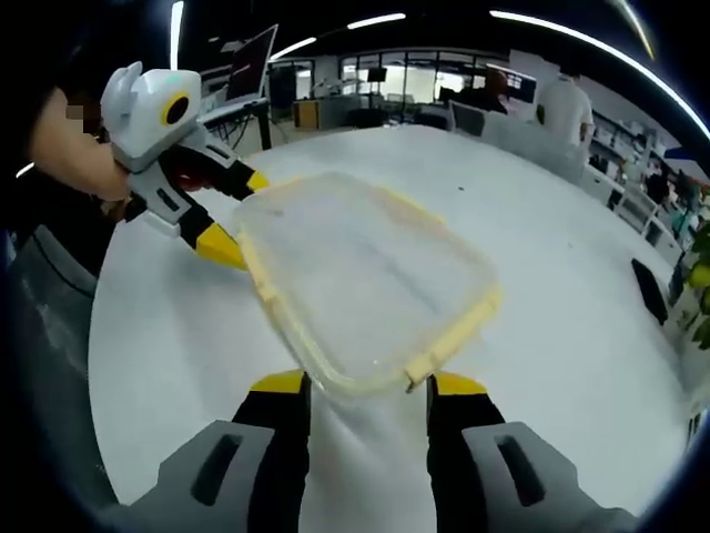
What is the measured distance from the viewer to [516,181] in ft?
1.42

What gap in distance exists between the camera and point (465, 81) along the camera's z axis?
142.99 inches

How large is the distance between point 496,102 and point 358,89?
4.00 metres

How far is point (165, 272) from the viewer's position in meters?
0.20

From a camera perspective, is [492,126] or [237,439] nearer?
[237,439]

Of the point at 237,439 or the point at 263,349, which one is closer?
the point at 237,439

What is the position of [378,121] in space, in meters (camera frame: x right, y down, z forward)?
(0.290, -3.145, 4.249)

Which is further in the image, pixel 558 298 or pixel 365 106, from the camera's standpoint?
pixel 365 106

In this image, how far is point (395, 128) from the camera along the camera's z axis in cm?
79.6

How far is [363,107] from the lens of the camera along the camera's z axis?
422.4 centimetres

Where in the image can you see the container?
(361, 278)

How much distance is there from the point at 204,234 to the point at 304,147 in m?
0.51

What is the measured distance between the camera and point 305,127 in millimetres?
4281

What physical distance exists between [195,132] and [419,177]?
1.140ft

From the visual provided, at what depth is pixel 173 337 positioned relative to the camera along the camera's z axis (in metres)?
0.15

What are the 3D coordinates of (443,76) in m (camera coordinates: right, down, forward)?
(1.772, -4.416, 3.752)

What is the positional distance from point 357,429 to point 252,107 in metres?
0.70

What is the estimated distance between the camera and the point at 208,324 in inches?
6.32
